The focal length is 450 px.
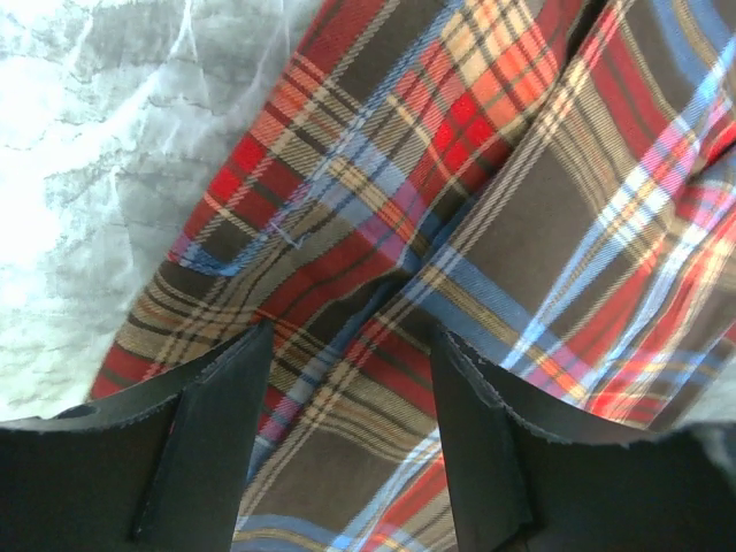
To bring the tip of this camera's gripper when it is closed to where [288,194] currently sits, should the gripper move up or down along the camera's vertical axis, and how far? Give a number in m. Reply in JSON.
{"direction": "up", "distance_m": 0.040}

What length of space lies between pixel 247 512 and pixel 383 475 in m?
0.051

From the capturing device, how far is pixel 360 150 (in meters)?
0.118

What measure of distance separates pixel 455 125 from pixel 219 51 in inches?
2.60

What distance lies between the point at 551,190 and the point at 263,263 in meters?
0.093

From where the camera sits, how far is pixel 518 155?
0.136 m

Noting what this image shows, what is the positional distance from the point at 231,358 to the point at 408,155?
7.1 cm

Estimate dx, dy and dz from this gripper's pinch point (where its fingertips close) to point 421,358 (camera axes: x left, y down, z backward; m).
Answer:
(-0.025, 0.009, -0.004)

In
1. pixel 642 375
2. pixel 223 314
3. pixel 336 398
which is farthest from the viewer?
pixel 642 375

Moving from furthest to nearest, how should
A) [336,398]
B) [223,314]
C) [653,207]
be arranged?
1. [653,207]
2. [336,398]
3. [223,314]

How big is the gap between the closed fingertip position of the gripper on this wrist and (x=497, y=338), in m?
0.053

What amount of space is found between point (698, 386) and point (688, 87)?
0.720 feet

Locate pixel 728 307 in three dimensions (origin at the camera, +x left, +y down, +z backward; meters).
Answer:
(-0.208, 0.016, -0.256)

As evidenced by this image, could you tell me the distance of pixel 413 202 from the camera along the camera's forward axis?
132mm

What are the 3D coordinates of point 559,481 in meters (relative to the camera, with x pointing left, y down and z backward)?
(-0.022, 0.023, -0.052)

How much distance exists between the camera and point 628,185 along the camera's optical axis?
6.36 inches

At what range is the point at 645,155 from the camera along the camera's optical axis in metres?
0.161

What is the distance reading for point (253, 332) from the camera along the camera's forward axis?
12.9cm

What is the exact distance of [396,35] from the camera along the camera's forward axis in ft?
0.366

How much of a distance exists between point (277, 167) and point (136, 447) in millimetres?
74

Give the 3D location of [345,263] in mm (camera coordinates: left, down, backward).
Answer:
(6, -4, -134)

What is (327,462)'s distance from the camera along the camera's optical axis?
0.161 metres

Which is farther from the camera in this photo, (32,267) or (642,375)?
(642,375)

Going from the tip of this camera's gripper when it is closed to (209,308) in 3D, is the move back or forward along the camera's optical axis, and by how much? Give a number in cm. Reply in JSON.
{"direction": "back", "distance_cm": 2.4}

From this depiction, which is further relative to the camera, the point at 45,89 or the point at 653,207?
the point at 653,207

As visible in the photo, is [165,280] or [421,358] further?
[421,358]

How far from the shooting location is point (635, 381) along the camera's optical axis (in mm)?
245
